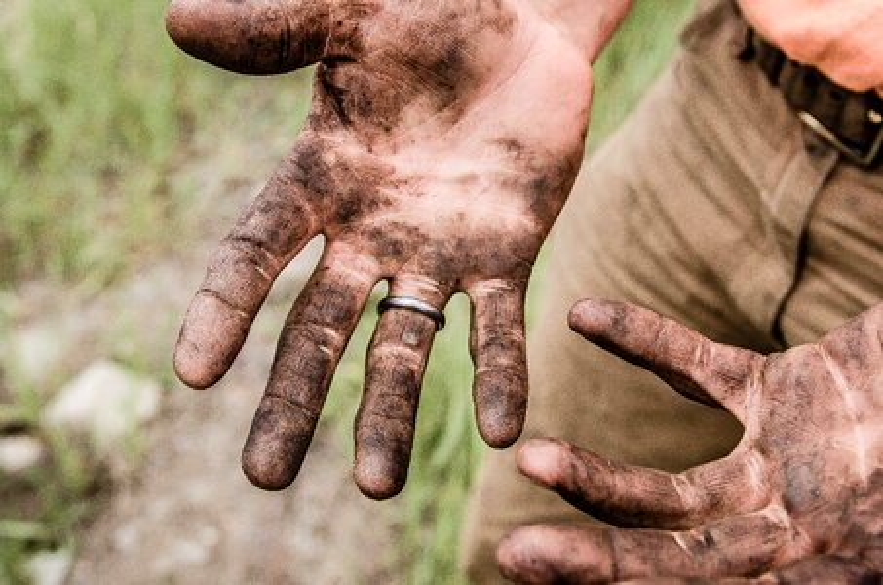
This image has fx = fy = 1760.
Input: What's the end-to-end length of the silver ring at (414, 307) (cm)? Just the number.
Output: 2.2
Input: Camera distance of the silver ring at (414, 307) (cm)? Just the number.
Output: 60.3
